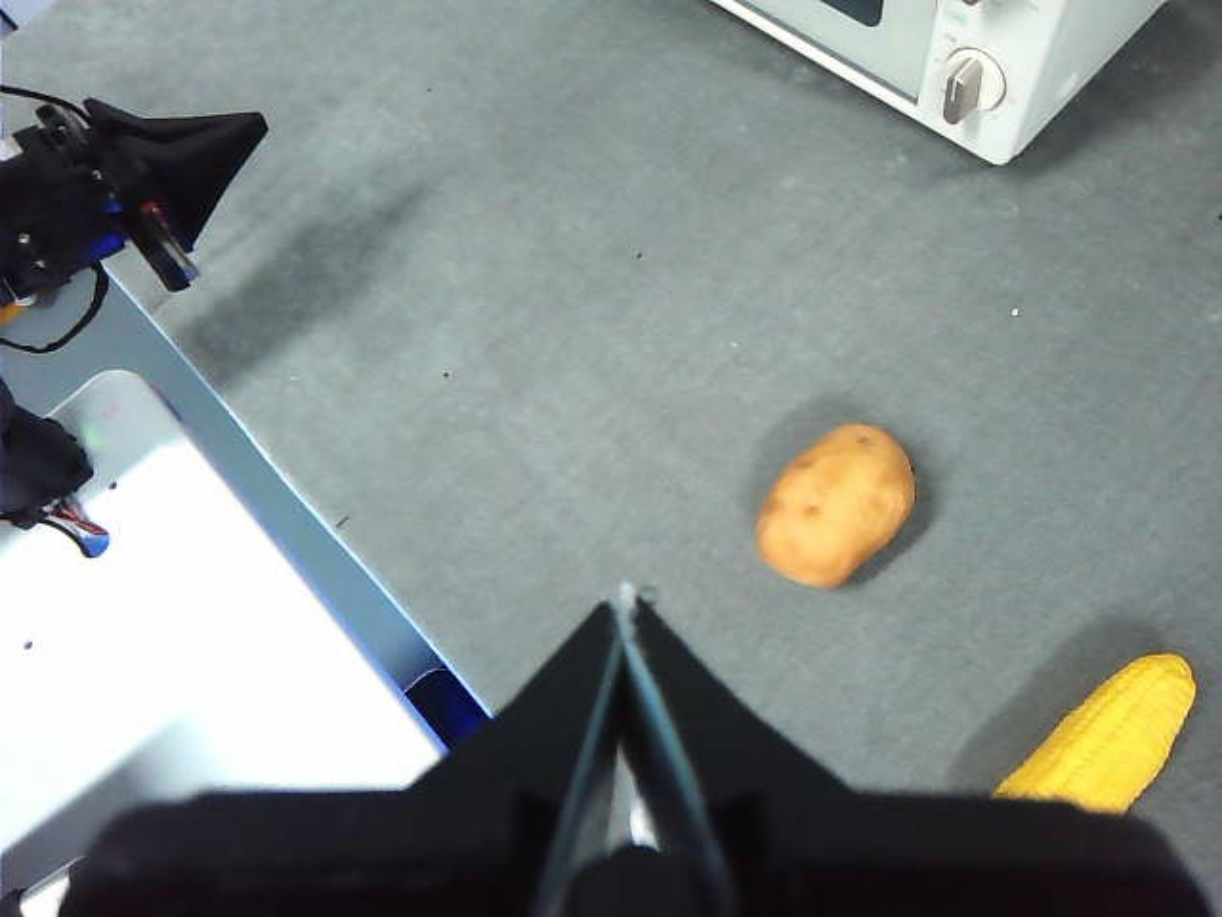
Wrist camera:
### How wide is the orange-brown potato at 842,497, so I know how far to open the claw? [metres]
0.060

### Not the pixel distance, the real one: how far is the orange-brown potato at 842,497 from the yellow corn cob at 1110,749? [metres]
0.156

### Work out how long the orange-brown potato at 842,497 is. [metres]
0.090

